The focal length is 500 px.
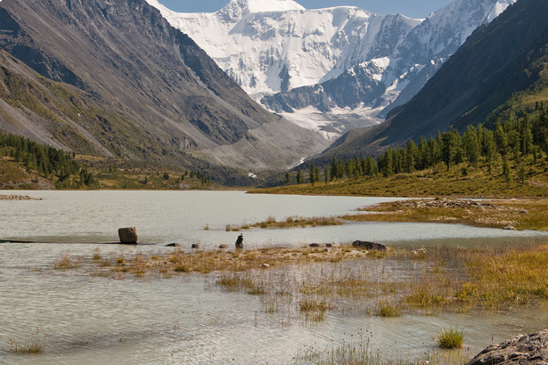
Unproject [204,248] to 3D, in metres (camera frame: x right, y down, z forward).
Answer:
(-6.77, 6.53, 48.60)

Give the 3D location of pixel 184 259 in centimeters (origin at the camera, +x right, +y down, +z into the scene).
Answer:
(-736, 642, 4122)

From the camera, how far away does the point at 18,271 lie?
35052 millimetres

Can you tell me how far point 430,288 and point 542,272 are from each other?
326 inches

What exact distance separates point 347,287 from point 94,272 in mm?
17931

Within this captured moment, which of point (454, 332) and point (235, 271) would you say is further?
point (235, 271)

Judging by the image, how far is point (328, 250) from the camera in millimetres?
46703

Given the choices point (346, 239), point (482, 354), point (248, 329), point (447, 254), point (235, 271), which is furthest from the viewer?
point (346, 239)

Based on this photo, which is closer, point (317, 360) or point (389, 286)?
point (317, 360)

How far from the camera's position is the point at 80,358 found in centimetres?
1805

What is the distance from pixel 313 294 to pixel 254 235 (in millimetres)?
34056

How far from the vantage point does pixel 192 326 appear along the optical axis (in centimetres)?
2232

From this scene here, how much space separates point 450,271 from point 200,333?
69.5 ft

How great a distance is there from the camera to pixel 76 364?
1743cm

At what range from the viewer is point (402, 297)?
1083 inches

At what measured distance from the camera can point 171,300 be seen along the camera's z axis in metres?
27.3

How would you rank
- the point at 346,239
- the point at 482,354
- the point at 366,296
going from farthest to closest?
the point at 346,239
the point at 366,296
the point at 482,354

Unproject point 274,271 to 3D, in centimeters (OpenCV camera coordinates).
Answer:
(7, 656, 3632)

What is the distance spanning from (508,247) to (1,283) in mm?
41394

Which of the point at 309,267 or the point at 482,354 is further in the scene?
the point at 309,267

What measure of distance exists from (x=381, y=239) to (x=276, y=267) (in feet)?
75.7

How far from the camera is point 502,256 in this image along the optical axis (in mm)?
39379

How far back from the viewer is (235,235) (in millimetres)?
62682
